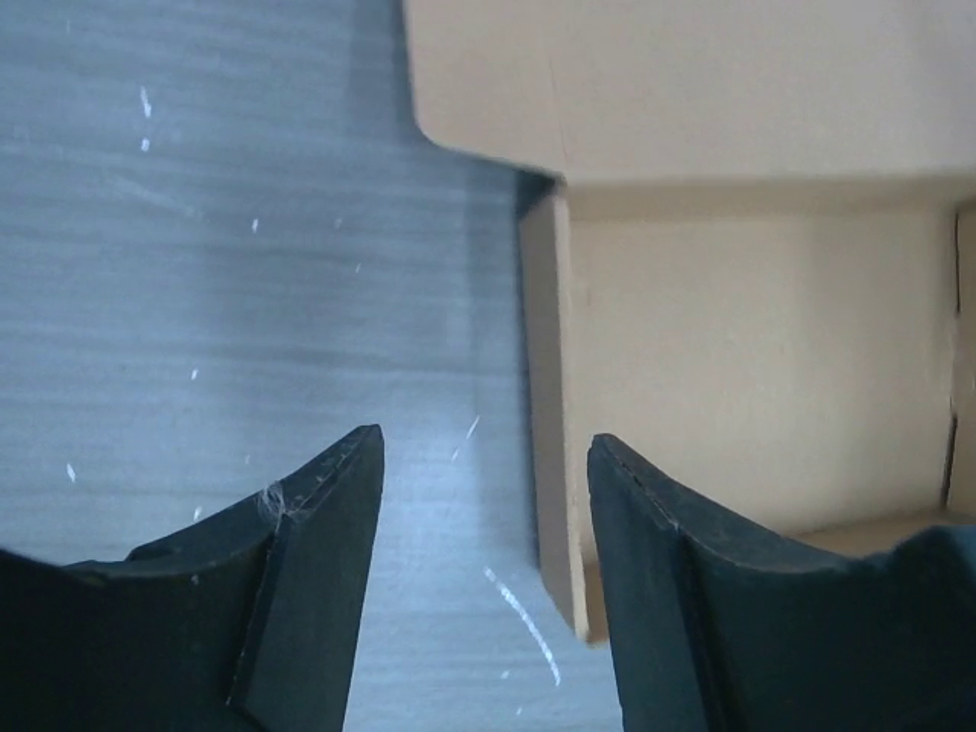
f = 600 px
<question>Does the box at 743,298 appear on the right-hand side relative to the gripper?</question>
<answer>yes</answer>
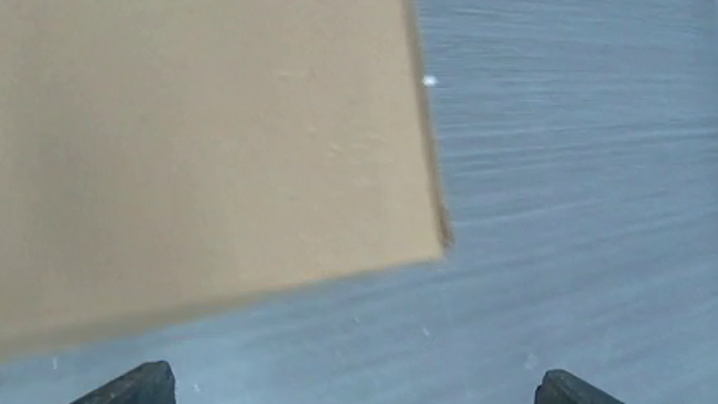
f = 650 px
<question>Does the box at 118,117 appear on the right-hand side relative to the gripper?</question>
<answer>no</answer>
